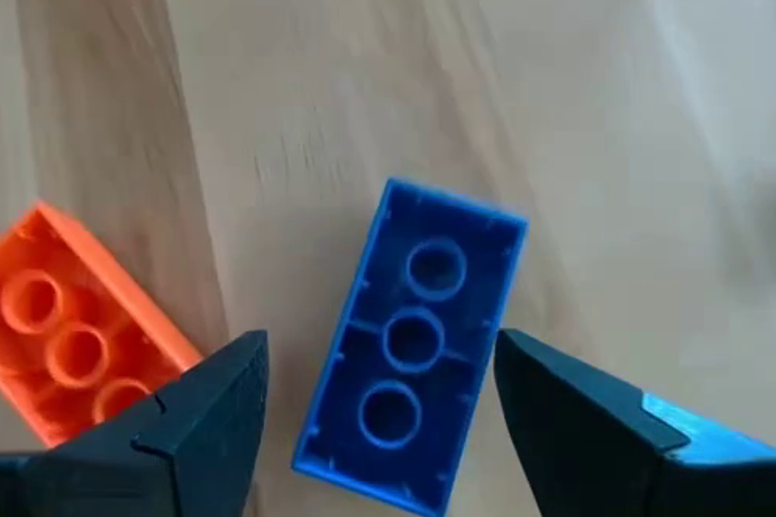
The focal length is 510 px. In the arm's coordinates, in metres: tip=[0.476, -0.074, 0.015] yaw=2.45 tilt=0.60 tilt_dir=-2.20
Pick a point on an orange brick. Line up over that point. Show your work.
Orange brick: at (64, 341)
Spot straight below the gripper: (388, 348)
Error right in the image ~ -0.070 m
Error up in the image ~ 0.001 m
Image right, in the arm's axes = (cos(yaw), sin(yaw)) = (cos(2.45), sin(2.45)) = (-0.770, 0.638)
Image up, in the arm's axes = (-sin(yaw), cos(yaw)) = (-0.638, -0.770)
Move = error right * image right + error up * image up = -0.070 * (-0.770, 0.638) + 0.001 * (-0.638, -0.770) = (0.053, -0.045) m
Goal = tip + move = (0.476, -0.074) + (0.053, -0.045) = (0.529, -0.119) m
Length of the move = sqrt(0.053**2 + (-0.045)**2) = 0.070 m
Lined up already (within 0.02 m)? 0.070 >= 0.02, so no
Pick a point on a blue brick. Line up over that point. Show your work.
Blue brick: at (411, 349)
Spot straight below the gripper: (388, 348)
Error right in the image ~ 0.005 m
Error up in the image ~ 0.000 m
Image right, in the arm's axes = (cos(yaw), sin(yaw)) = (cos(2.45), sin(2.45)) = (-0.770, 0.638)
Image up, in the arm's axes = (-sin(yaw), cos(yaw)) = (-0.638, -0.770)
Move = error right * image right + error up * image up = 0.005 * (-0.770, 0.638) + 0.000 * (-0.638, -0.770) = (-0.004, 0.003) m
Goal = tip + move = (0.476, -0.074) + (-0.004, 0.003) = (0.472, -0.071) m
Length of the move = sqrt((-0.004)**2 + 0.003**2) = 0.005 m
Lined up already (within 0.02 m)? 0.005 < 0.02, so yes
